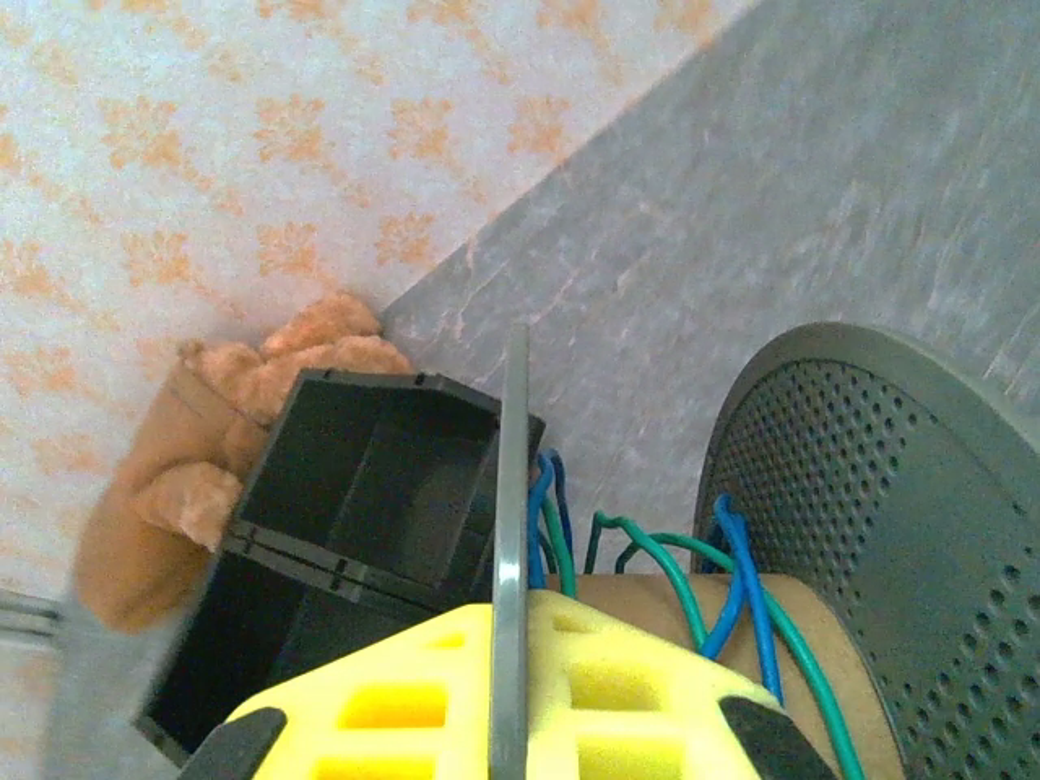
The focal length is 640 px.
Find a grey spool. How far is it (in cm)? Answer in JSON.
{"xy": [897, 511], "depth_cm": 11.5}
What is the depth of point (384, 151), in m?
0.48
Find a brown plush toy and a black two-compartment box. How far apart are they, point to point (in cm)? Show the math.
Brown plush toy: pixel (156, 524), depth ≈ 44.2 cm
Black two-compartment box: pixel (359, 537), depth ≈ 45.5 cm
Gap across the image ≈ 14.0 cm
Depth gap = 45.5 - 44.2 = 1.3 cm
Distance = sqrt(gap across the image^2 + depth gap^2) = sqrt(14.0^2 + 1.3^2) = 14.1 cm
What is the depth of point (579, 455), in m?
0.39
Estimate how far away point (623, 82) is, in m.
0.51
